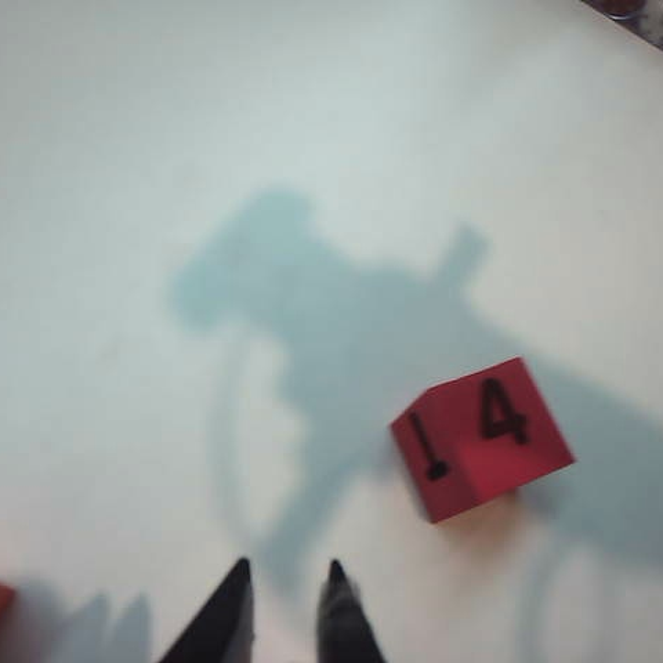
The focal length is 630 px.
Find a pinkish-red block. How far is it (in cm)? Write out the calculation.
Location: (478, 435)
Edges: (408, 466), (546, 405)
Size in the image = √((546 - 408)² + (466 - 405)²) = 151 px
Physical size ≈ 6.8 cm
Depth = focal length · physical size / size in the image = 630 · 6.8 / 151 = 28.4 cm
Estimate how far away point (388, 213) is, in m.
0.36
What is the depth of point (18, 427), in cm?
26.0
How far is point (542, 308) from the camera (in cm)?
36.2
